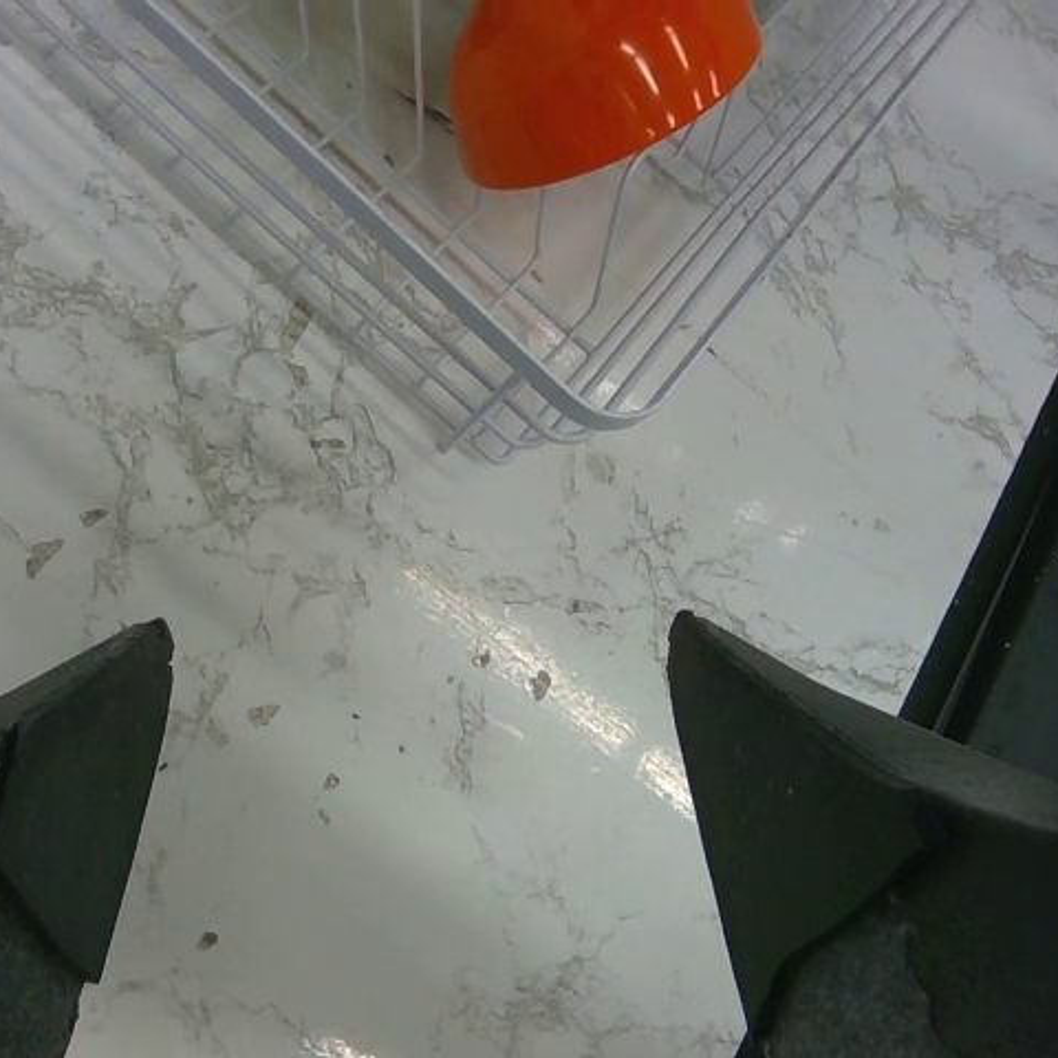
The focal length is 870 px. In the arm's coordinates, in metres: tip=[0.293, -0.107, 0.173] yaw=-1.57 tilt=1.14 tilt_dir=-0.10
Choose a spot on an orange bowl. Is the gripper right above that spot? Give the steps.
Orange bowl: pixel (569, 87)
Spot straight below the gripper: (324, 696)
Gap right in the picture ≈ 0.063 m
Gap up in the picture ≈ 0.185 m
Picture right, in the arm's axes = (cos(yaw), sin(yaw)) = (cos(-1.57), sin(-1.57)) = (0.001, -1.000)
Picture up, in the arm's axes = (-sin(yaw), cos(yaw)) = (1.000, 0.001)
Move = gap right × picture right + gap up × picture up = 0.063 × (0.001, -1.000) + 0.185 × (1.000, 0.001) = (0.185, -0.063) m
Goal = tip + move = (0.293, -0.107) + (0.185, -0.063) = (0.478, -0.170) m
Length of the move = √(0.185² + (-0.063)²) = 0.195 m
Lined up (within 0.02 m)? 0.195 ≥ 0.02, so no
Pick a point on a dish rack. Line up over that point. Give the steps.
Dish rack: pixel (538, 318)
Spot straight below the gripper: (324, 696)
Gap right in the picture ≈ 0.085 m
Gap up in the picture ≈ 0.156 m
Picture right, in the arm's axes = (cos(yaw), sin(yaw)) = (cos(-1.57), sin(-1.57)) = (0.001, -1.000)
Picture up, in the arm's axes = (-sin(yaw), cos(yaw)) = (1.000, 0.001)
Move = gap right × picture right + gap up × picture up = 0.085 × (0.001, -1.000) + 0.156 × (1.000, 0.001) = (0.156, -0.085) m
Goal = tip + move = (0.293, -0.107) + (0.156, -0.085) = (0.449, -0.192) m
Length of the move = √(0.156² + (-0.085)²) = 0.178 m
Already lined up (within 0.02 m)? 0.178 ≥ 0.02, so no
